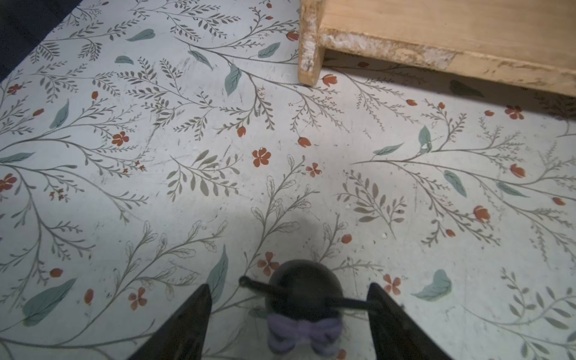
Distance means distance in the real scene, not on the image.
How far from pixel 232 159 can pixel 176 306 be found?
10.4 centimetres

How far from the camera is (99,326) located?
0.417 feet

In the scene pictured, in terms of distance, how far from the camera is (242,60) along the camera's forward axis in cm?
21.6

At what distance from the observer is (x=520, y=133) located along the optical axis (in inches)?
7.00

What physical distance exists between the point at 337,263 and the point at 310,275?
5.3cm

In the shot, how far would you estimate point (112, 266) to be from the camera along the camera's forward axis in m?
0.140

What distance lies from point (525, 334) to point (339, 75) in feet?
0.741

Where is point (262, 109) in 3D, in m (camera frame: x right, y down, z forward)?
(-0.024, -0.062, 0.191)

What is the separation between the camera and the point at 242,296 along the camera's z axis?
133mm

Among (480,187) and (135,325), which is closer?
(135,325)

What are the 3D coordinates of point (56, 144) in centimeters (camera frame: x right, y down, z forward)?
(-20.5, -2.9, 17.8)

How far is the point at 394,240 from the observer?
145mm

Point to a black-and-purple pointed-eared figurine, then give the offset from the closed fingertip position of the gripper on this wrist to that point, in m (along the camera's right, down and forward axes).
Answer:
(304,292), offset (0.008, -0.005, -0.007)

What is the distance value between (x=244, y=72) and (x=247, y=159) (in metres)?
0.096

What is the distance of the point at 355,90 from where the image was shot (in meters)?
0.199

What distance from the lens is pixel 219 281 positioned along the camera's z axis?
0.136 meters

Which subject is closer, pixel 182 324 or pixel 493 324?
pixel 182 324

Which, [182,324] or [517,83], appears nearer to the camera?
[182,324]
